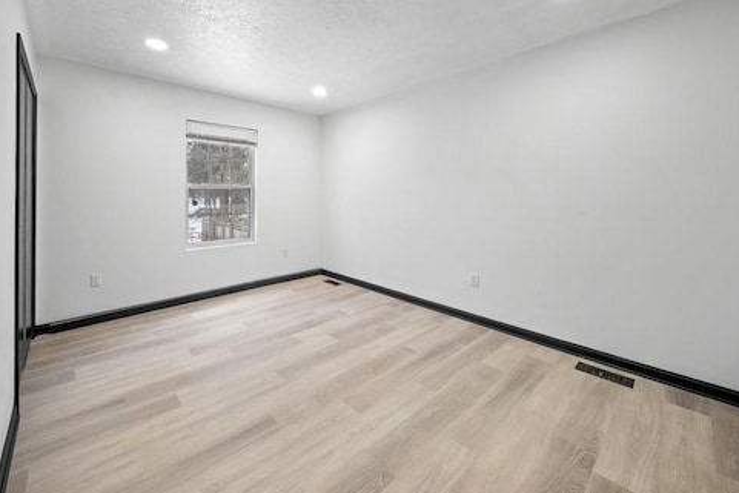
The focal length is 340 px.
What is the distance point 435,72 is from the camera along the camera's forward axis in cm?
325

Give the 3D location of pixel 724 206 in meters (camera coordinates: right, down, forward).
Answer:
(2.13, -0.26, 2.05)

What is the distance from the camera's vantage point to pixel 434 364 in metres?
2.56

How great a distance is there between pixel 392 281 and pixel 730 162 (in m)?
2.98

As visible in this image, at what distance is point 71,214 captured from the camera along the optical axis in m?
2.97

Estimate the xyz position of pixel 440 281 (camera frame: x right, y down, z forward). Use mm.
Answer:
(740, 345, 3636)

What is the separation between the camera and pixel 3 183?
1.43m

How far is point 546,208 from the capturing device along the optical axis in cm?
277

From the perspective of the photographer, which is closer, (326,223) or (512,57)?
(512,57)

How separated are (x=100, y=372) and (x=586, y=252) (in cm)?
359

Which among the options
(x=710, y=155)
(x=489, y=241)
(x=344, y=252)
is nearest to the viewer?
(x=710, y=155)

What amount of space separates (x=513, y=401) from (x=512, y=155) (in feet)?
6.39

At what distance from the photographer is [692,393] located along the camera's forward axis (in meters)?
2.24

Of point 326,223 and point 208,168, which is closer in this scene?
point 208,168

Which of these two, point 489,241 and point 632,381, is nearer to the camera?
point 632,381

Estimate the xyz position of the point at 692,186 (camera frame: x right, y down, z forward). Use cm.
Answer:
(203, -40, 214)

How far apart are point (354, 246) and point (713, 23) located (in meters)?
3.73

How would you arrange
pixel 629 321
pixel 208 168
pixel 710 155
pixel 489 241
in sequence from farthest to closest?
pixel 208 168
pixel 489 241
pixel 629 321
pixel 710 155

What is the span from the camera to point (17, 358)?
1860 mm

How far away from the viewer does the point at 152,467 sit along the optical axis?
1589 mm

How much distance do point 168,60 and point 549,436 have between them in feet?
12.9

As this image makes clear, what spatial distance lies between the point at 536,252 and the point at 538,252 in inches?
0.5

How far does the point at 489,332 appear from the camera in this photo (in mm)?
3134
